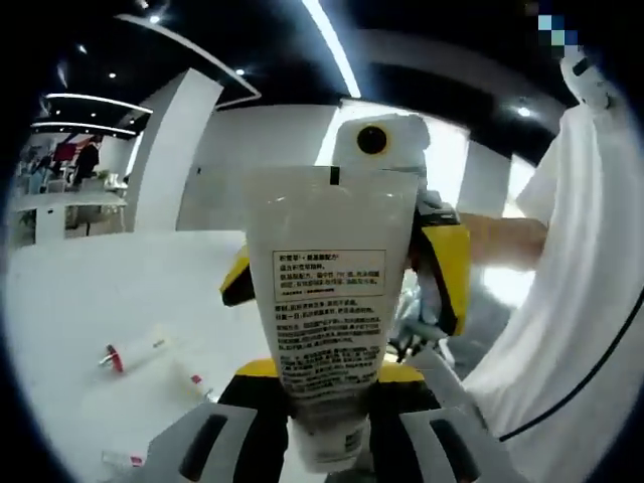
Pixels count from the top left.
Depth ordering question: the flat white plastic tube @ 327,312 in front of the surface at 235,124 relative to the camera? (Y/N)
Y.

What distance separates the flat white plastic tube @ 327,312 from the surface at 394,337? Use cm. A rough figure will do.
About 125 cm.

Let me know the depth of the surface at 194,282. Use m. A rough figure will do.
The depth is 0.55 m.

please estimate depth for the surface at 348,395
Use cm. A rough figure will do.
The camera is 8 cm from the surface at 348,395.

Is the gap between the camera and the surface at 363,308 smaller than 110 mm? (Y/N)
Y.

